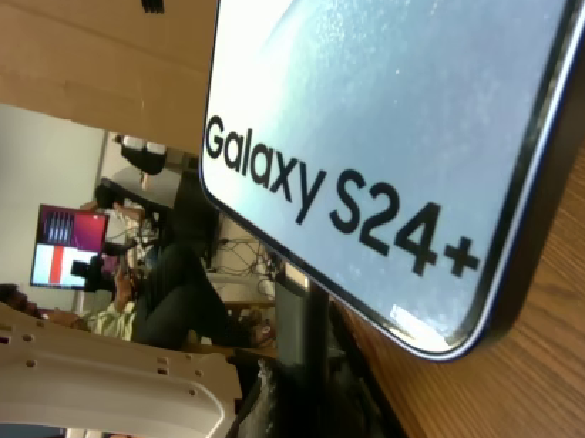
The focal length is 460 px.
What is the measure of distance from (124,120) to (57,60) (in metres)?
0.133

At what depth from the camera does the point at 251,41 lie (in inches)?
3.33

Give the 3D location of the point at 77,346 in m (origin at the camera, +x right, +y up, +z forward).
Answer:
(-0.148, -0.088, 0.323)

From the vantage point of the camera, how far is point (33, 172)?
4003 millimetres

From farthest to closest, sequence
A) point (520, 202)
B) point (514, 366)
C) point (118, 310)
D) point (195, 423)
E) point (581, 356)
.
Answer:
point (118, 310)
point (195, 423)
point (514, 366)
point (581, 356)
point (520, 202)

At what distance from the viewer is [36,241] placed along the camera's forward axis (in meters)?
3.033

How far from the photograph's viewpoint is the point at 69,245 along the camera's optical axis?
3.054 m

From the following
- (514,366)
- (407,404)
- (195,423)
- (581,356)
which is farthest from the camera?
(407,404)

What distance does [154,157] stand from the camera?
142.4 centimetres

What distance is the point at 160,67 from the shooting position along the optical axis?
0.792m

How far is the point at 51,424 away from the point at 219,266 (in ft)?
10.998

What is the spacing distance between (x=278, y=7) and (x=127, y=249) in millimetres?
3211

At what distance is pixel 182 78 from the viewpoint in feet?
2.658

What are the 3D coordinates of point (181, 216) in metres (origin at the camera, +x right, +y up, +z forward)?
(-0.891, 0.016, 3.771)

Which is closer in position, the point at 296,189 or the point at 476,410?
the point at 296,189

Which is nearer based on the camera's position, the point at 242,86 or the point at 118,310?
the point at 242,86

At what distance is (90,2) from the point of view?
0.720m

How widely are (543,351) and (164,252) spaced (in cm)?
214.9

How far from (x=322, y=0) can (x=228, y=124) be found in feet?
0.108

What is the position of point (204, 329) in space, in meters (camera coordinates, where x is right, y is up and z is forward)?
(-0.374, -0.470, 1.976)

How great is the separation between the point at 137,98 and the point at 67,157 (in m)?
3.653

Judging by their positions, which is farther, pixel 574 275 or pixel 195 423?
pixel 195 423

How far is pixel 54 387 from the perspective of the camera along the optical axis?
30.3 centimetres
